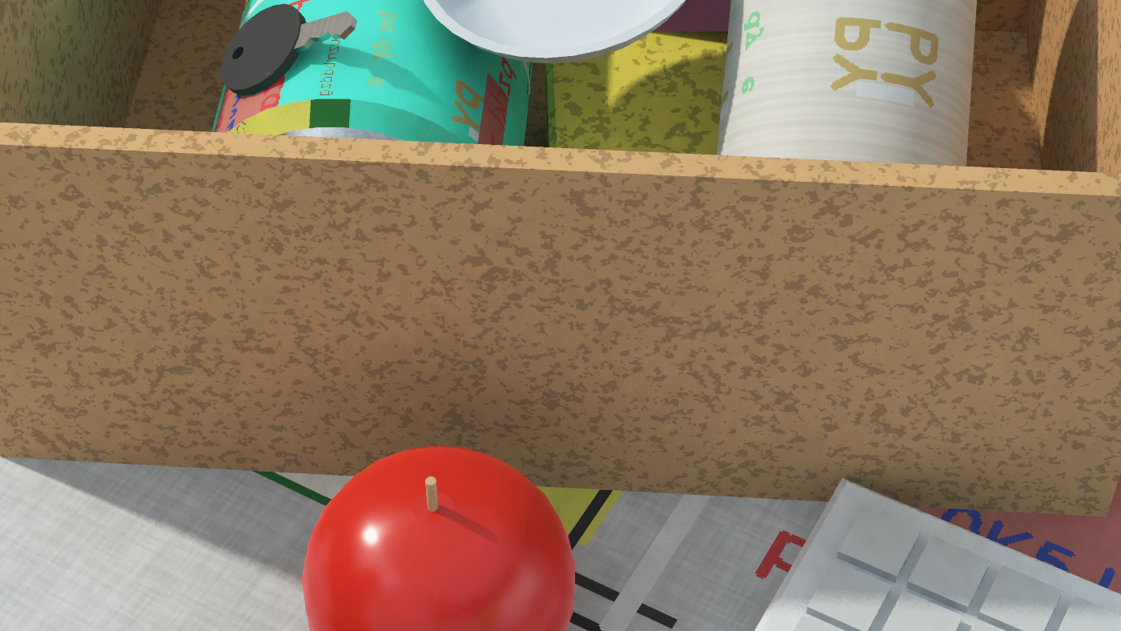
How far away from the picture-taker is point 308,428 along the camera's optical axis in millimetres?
549

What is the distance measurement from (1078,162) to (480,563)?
8.54 inches

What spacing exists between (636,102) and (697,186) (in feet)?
0.426

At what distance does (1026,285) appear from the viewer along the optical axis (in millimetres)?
488

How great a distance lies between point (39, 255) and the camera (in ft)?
1.658

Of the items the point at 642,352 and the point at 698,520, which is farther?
the point at 698,520

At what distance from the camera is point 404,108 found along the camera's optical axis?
1.752 ft

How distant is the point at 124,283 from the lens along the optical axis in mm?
511

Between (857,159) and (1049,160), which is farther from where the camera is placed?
(1049,160)

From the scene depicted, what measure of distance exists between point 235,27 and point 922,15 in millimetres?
251

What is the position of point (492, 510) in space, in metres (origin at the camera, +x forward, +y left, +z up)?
(0.483, 0.016, -0.045)

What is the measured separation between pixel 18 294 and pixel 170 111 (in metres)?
0.152

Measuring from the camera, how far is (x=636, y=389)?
0.527m

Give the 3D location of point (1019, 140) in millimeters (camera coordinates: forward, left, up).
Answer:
(645, -143, 54)

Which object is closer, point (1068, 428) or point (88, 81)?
point (1068, 428)

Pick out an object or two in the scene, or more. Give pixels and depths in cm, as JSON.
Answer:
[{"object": "key", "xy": [275, 46], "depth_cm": 54.6}]

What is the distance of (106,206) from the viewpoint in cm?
49.1

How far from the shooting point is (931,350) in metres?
0.508
